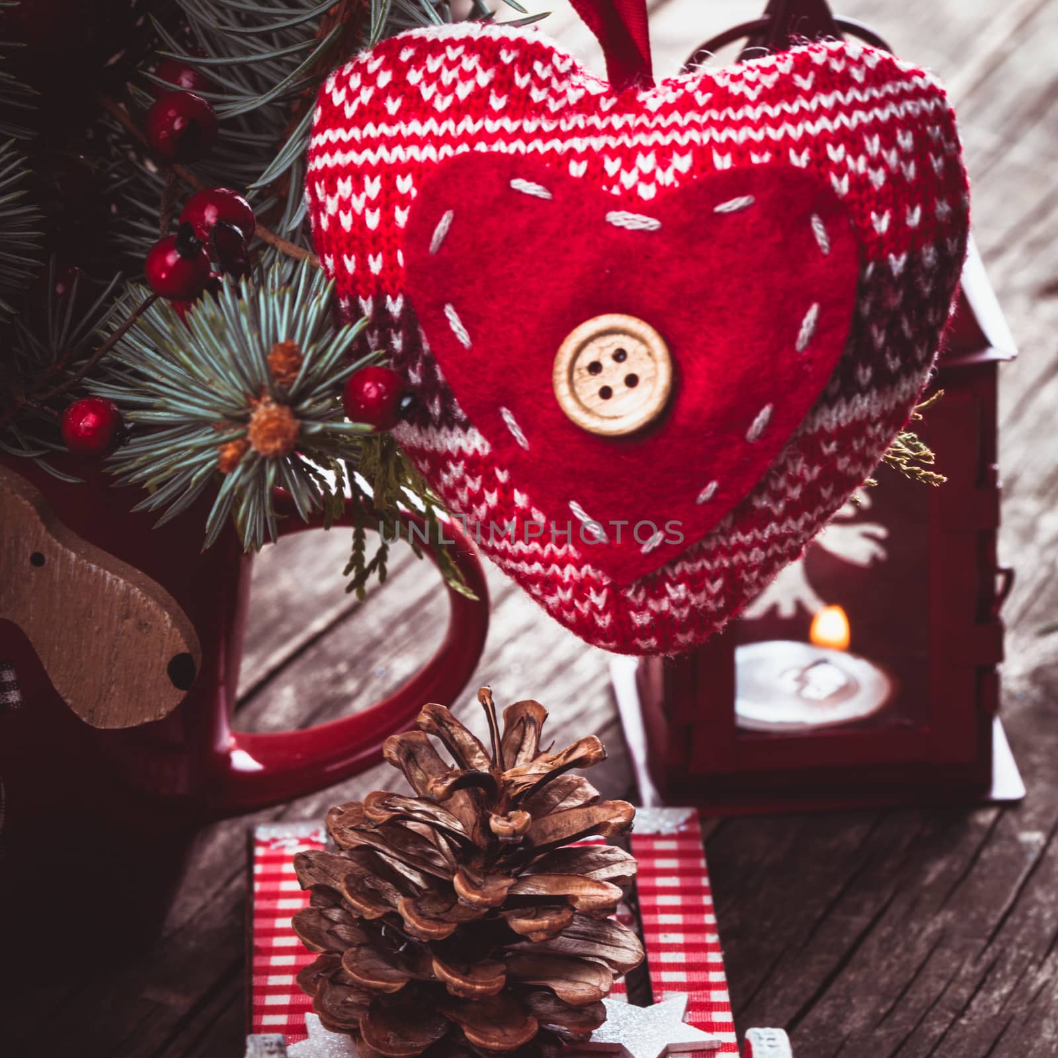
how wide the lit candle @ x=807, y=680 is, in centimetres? About 3.5 cm
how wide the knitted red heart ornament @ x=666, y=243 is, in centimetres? About 11.0 cm
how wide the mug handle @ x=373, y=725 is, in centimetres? About 5.5 cm
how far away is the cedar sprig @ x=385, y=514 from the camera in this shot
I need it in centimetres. About 38.4 cm
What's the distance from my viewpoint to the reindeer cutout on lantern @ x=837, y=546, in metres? About 0.519 m
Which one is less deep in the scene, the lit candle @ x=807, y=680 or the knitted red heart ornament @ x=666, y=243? The knitted red heart ornament
